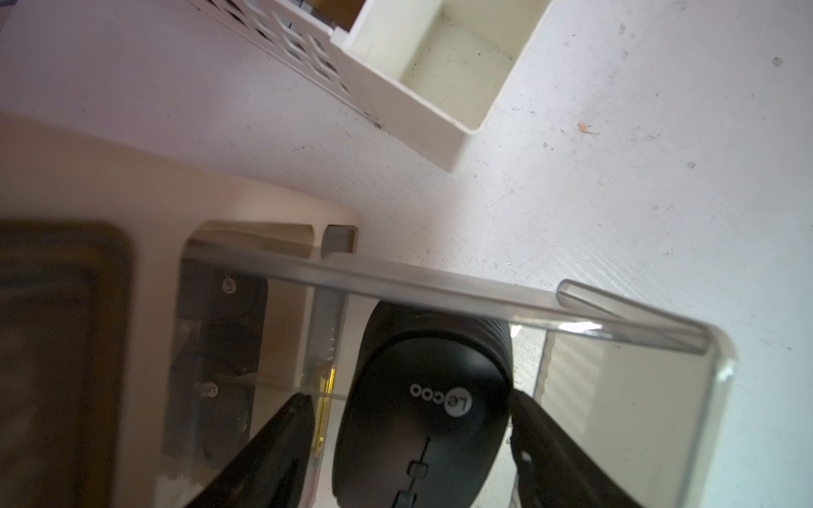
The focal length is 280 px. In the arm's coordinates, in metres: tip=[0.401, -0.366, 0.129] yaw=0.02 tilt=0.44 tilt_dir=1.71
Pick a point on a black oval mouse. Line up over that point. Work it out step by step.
Black oval mouse: at (422, 423)
Where the gripper would land: (407, 410)
Error right in the picture ≈ 0.005 m
Error up in the picture ≈ -0.001 m
Picture right, in the arm's axes = (cos(yaw), sin(yaw)) = (cos(0.02), sin(0.02)) = (1.000, 0.020)
Picture up, in the arm's axes = (-sin(yaw), cos(yaw)) = (-0.020, 1.000)
Move = error right * picture right + error up * picture up = 0.005 * (1.000, 0.020) + (-0.001) * (-0.020, 1.000) = (0.005, -0.001) m
Goal = tip + move = (0.401, -0.366) + (0.005, -0.001) = (0.406, -0.367) m
Length of the move = sqrt(0.005^2 + (-0.001)^2) = 0.005 m
Lined up before moving (within 0.02 m)? 0.005 < 0.02, so yes
